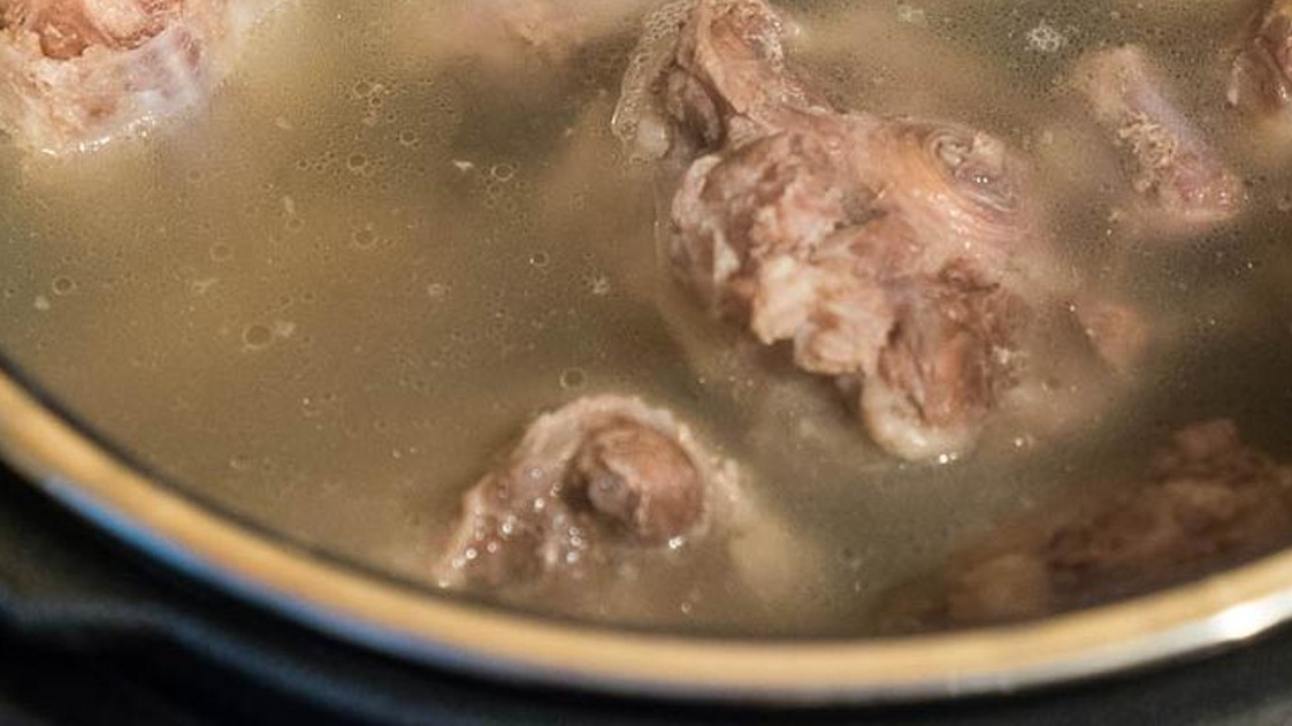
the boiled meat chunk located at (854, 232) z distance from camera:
35.7 centimeters
